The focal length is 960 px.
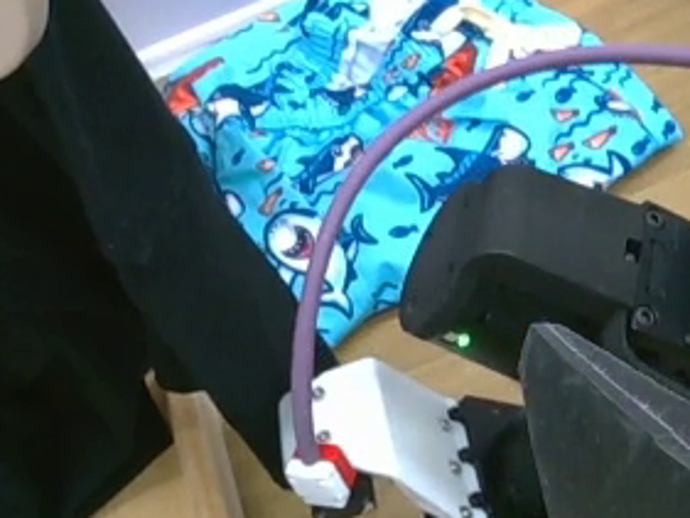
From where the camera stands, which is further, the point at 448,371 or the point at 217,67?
the point at 217,67

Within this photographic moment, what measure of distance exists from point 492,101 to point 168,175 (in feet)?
1.113

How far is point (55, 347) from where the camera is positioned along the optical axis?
17.44 inches

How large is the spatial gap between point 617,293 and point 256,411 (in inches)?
6.06

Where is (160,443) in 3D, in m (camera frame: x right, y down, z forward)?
(-0.104, 0.103, 0.540)

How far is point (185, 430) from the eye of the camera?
0.515m

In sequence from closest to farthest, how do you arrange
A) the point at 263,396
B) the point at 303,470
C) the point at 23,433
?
1. the point at 303,470
2. the point at 263,396
3. the point at 23,433

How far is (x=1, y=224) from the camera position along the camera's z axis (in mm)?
363

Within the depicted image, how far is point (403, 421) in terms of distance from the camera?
0.368 m

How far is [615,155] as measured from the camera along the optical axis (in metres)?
0.596

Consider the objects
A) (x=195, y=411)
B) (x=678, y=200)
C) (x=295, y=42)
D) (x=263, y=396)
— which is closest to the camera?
(x=263, y=396)

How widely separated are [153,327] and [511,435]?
0.521ft

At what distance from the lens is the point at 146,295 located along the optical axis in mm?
298

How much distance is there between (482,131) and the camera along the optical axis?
1.960ft

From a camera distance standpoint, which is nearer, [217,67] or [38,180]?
[38,180]

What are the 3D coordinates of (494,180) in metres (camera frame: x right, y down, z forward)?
(0.046, -0.025, 0.302)

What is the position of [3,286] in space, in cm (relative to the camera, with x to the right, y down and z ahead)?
(-14.4, 1.1, 39.7)

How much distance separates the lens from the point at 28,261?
1.268 ft

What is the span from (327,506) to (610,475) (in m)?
0.253

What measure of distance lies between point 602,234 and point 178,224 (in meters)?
0.132

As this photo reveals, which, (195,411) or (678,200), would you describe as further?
(678,200)

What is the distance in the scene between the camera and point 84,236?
0.386m

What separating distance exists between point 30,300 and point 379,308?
0.742 ft
